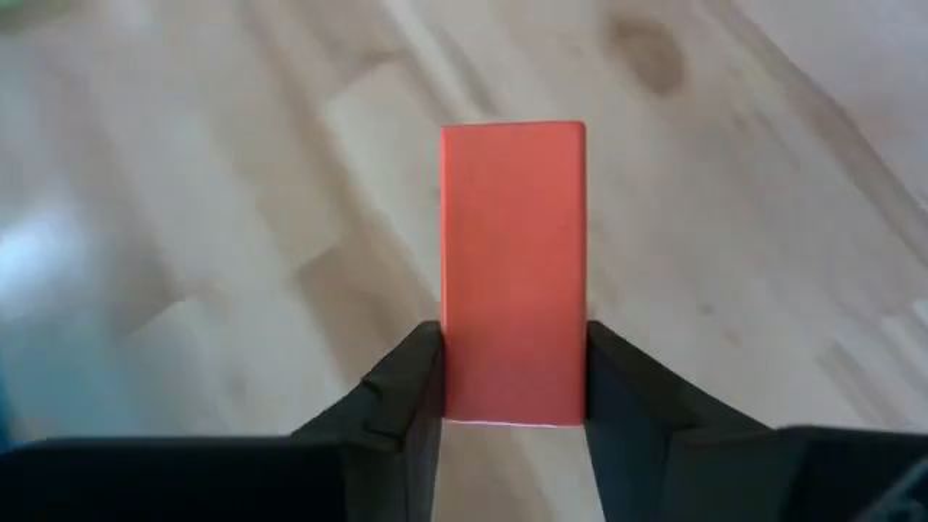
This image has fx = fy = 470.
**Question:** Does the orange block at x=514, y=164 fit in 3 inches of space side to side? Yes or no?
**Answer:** yes

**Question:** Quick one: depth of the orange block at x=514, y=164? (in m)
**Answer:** 0.10 metres

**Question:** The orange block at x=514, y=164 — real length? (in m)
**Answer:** 0.06 metres

